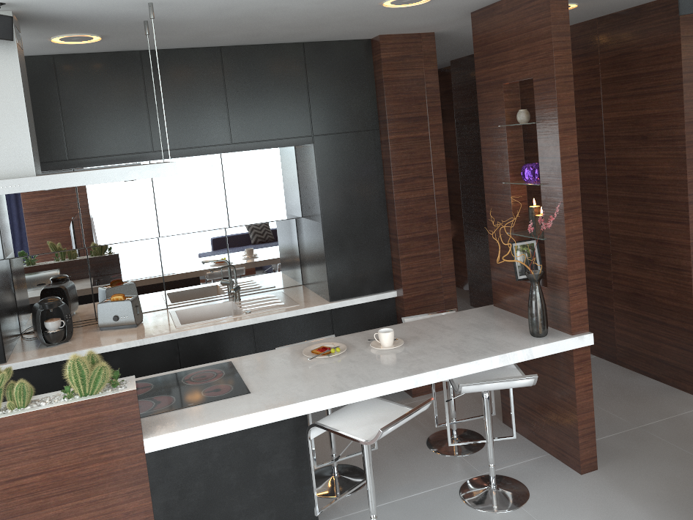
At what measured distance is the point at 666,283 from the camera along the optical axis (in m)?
4.36

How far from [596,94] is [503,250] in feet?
5.34

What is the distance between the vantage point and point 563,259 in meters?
3.36

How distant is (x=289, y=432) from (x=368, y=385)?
0.45m

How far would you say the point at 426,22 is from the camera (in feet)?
12.9

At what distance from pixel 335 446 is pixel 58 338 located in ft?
6.23

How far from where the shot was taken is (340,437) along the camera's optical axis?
13.9 ft

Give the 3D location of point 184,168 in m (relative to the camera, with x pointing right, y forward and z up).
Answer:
(-1.15, 4.54, 0.65)

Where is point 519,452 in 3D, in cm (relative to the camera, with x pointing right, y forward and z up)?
(99, 384, -110)

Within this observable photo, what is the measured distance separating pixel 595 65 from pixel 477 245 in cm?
237

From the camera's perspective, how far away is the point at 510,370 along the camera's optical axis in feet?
11.0

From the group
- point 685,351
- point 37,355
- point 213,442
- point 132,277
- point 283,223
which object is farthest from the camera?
point 283,223

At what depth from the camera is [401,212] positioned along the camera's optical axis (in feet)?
14.7

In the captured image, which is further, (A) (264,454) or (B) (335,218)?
(B) (335,218)

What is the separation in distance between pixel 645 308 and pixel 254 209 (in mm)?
2858

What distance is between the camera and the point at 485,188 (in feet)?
12.9

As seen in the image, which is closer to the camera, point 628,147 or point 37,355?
point 37,355

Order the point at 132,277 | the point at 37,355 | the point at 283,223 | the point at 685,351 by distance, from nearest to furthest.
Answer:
the point at 37,355
the point at 685,351
the point at 132,277
the point at 283,223

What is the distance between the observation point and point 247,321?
4.34 metres

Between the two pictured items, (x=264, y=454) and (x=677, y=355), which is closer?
(x=264, y=454)

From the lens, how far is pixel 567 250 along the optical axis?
332 centimetres

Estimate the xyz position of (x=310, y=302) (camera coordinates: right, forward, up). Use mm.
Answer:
(-256, 4600, -299)

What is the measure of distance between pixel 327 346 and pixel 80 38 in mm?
2099
